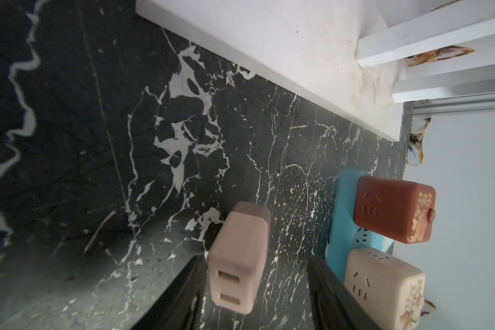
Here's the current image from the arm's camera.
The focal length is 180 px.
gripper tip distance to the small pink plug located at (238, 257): 1.5 centimetres.
